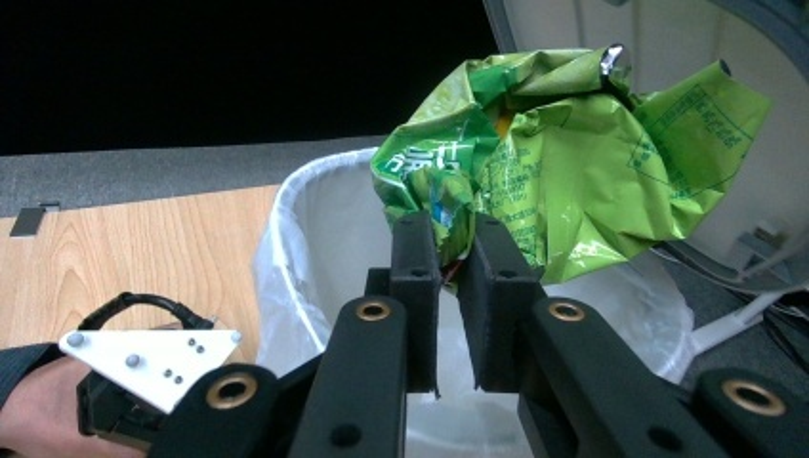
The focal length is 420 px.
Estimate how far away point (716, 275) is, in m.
0.199
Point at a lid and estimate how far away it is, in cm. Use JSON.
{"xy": [745, 249], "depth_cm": 16.3}
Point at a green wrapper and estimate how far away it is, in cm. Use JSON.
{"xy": [596, 165], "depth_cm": 12.5}
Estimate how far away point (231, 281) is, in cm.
45.9
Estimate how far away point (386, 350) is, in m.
0.062
